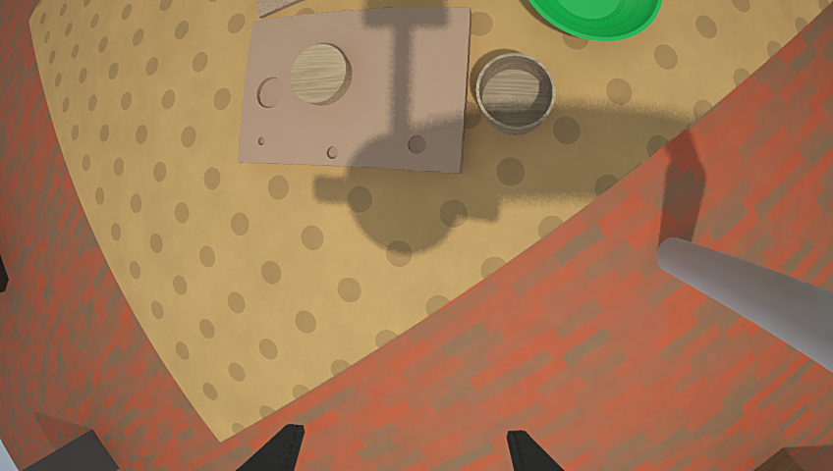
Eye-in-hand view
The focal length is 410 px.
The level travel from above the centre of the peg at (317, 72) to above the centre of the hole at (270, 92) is 5.7 cm.
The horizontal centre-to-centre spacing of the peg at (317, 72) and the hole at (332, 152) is 6.9 cm.
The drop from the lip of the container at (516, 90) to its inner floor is 3.7 cm.
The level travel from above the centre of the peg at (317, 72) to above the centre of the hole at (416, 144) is 10.5 cm.
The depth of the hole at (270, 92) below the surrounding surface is 0.6 cm.
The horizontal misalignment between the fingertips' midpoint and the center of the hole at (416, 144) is 13.3 cm.
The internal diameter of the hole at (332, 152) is 1.1 cm.
